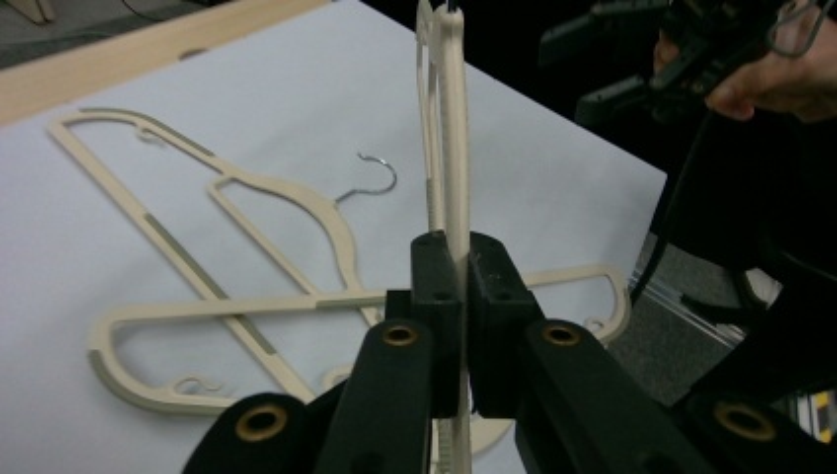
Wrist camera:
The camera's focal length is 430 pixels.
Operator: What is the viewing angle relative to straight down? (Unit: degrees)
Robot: 40
